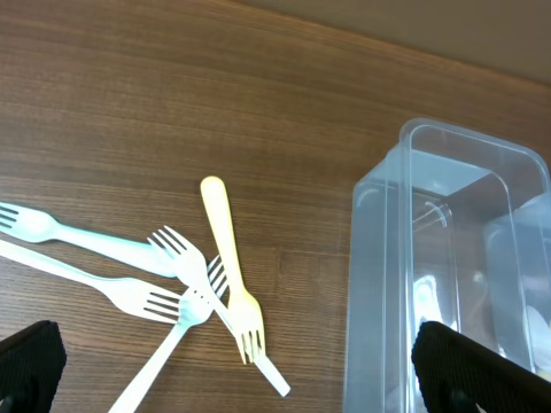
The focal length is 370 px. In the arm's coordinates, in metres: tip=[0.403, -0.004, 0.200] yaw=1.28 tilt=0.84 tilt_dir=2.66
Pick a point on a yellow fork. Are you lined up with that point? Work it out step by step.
Yellow fork: pixel (225, 258)
Spot straight below the gripper: (183, 344)
Offset right in the picture ≈ 0.032 m
Offset up in the picture ≈ 0.069 m
Picture right, in the arm's axes = (cos(yaw), sin(yaw)) = (cos(1.28), sin(1.28)) = (0.287, 0.958)
Picture up, in the arm's axes = (-sin(yaw), cos(yaw)) = (-0.958, 0.287)
Move = offset right * picture right + offset up * picture up = 0.032 * (0.287, 0.958) + 0.069 * (-0.958, 0.287) = (-0.057, 0.050) m
Goal = tip + move = (0.403, -0.004) + (-0.057, 0.050) = (0.346, 0.046) m
Distance to move = sqrt((-0.057)^2 + 0.050^2) = 0.076 m
Lined up (within 0.02 m)? 0.076 >= 0.02, so no
